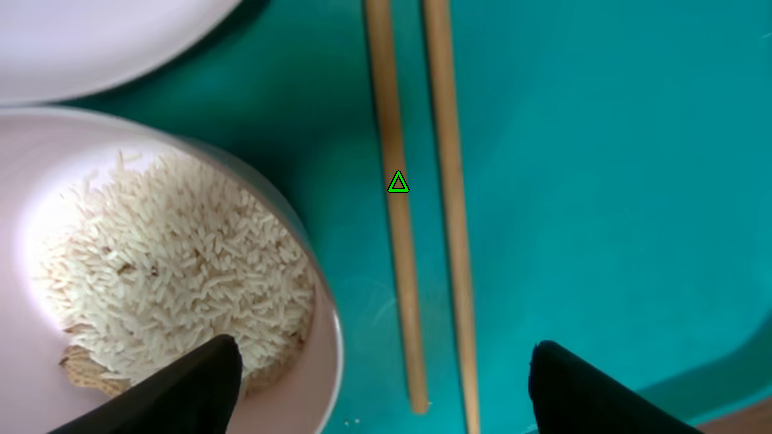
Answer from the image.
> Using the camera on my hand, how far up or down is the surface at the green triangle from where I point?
Up 2.6 centimeters
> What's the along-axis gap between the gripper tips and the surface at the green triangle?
5.1 centimeters
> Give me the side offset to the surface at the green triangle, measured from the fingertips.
Right 0.5 centimeters
